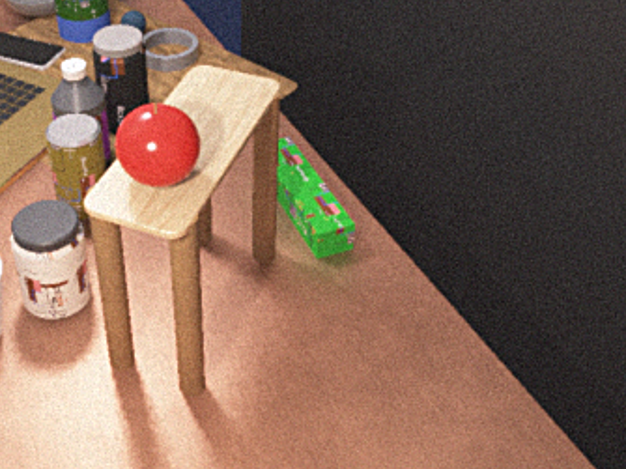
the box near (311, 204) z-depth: 109.1 centimetres.
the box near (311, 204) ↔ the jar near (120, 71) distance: 31.1 centimetres.
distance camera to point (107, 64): 114.9 centimetres.
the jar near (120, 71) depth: 115.7 centimetres.
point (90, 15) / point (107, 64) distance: 27.9 centimetres.
